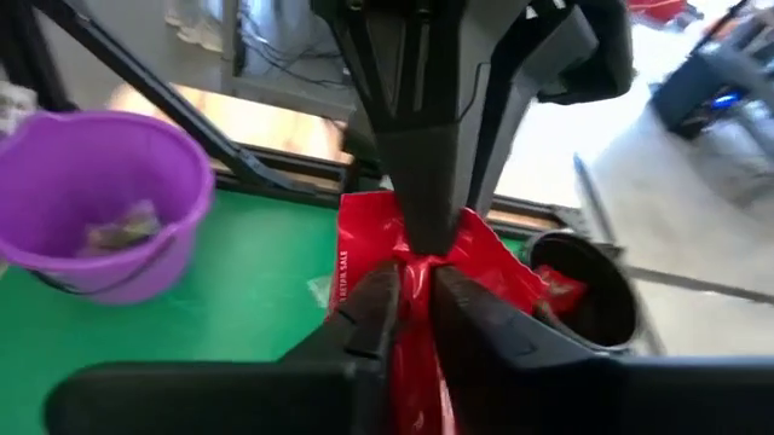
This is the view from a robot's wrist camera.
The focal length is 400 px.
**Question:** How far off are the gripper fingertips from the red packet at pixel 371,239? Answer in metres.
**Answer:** approx. 0.019 metres

